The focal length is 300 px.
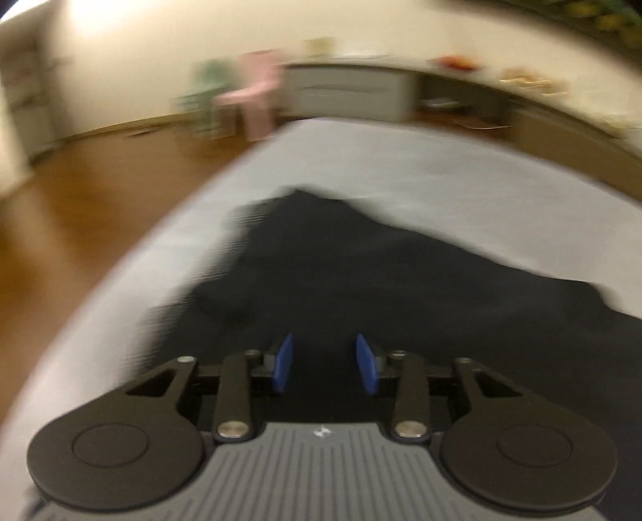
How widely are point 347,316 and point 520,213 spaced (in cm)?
23.8

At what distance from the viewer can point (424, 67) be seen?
43.64 inches

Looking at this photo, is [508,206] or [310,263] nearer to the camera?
[310,263]

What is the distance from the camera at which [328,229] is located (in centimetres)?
27.3

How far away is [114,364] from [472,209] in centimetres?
36.8

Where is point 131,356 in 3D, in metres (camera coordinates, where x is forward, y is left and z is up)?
(0.197, 0.151, -0.067)

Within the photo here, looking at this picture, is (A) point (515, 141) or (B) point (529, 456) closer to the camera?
(B) point (529, 456)

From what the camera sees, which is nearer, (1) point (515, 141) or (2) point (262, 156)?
(2) point (262, 156)

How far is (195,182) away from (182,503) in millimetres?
1604

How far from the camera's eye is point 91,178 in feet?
5.700

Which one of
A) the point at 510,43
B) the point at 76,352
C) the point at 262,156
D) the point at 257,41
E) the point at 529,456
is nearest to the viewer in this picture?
the point at 529,456

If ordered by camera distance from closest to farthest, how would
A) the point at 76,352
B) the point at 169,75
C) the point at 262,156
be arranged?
the point at 76,352
the point at 262,156
the point at 169,75

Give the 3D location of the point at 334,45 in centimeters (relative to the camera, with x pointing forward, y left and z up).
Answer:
(140.9, -6.1, 131.2)

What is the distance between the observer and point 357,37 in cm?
132.1

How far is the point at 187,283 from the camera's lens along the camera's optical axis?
0.246 meters

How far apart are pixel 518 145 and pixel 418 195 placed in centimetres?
113.2

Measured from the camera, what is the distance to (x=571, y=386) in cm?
13.9

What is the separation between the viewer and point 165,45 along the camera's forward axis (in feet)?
5.567

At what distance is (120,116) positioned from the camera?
8.287ft

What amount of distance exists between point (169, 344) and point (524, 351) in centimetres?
25.2

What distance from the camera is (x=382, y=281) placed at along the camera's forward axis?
226 millimetres

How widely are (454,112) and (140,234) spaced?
62.05 inches

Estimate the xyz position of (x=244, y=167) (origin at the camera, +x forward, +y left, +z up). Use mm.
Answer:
(382, 107, 139)
